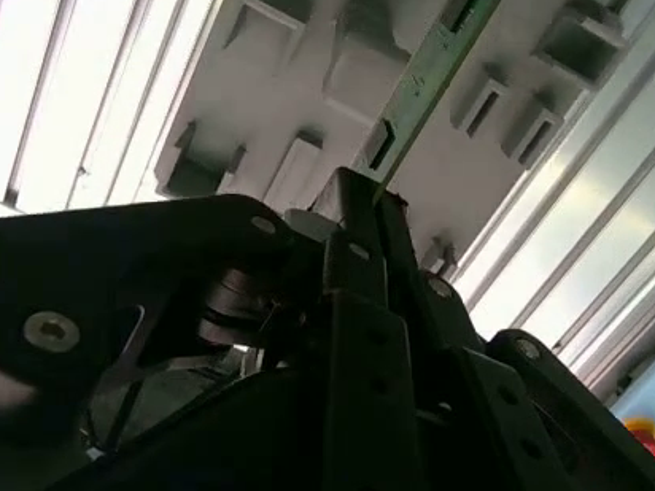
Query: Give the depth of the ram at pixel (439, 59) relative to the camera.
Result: 15.7 cm
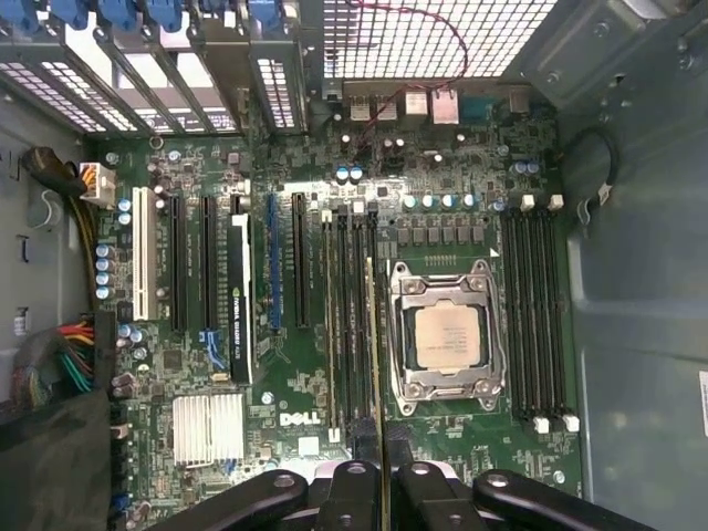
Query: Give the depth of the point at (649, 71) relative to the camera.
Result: 21.6 cm
